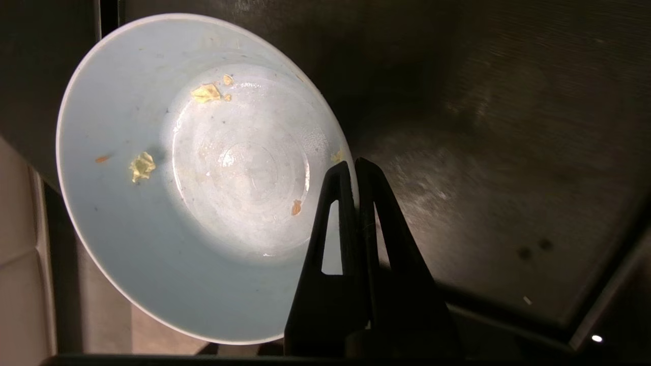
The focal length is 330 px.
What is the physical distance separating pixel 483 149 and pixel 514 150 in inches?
0.68

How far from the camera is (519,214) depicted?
0.667 ft

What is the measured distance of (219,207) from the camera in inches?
7.09

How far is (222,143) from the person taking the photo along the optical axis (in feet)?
0.57

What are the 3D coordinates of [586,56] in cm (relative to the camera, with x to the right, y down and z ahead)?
(13.6, -6.8, 17.0)

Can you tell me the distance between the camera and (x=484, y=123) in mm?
194

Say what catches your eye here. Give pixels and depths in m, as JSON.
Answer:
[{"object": "dull tray", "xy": [482, 153], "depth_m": 0.199}]

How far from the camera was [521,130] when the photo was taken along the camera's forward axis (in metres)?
0.19

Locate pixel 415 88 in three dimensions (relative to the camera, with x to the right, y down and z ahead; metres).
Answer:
(0.054, -0.059, 0.198)

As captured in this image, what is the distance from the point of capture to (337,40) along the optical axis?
0.20m

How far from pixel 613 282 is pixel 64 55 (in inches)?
16.62

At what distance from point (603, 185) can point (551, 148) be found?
0.04 metres

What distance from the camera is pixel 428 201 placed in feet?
0.70

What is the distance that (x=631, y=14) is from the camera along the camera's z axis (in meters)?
0.16

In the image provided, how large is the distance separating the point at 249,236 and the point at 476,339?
183mm
